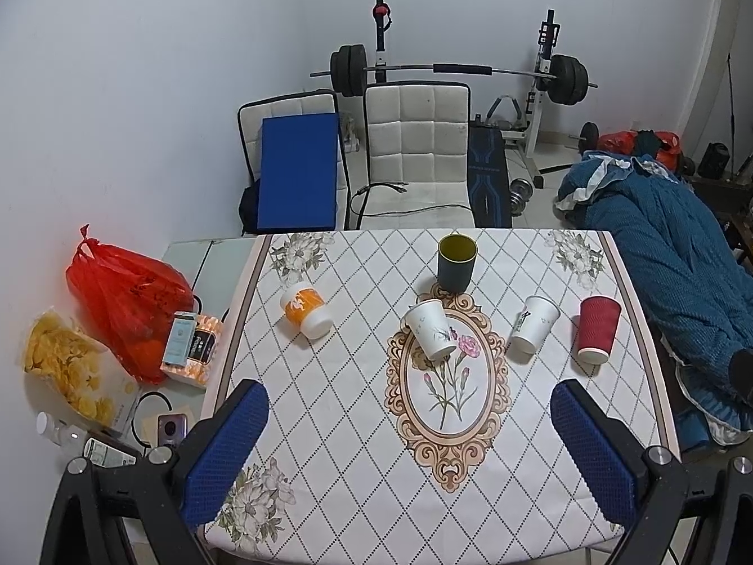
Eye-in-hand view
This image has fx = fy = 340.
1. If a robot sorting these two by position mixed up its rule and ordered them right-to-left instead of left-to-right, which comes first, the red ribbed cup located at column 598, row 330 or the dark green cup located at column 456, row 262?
The red ribbed cup
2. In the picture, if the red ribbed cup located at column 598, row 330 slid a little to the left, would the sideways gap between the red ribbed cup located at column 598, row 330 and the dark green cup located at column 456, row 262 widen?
No
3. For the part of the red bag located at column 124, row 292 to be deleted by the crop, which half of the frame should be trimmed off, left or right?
Left
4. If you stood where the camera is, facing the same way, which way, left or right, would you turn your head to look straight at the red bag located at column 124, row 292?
Left
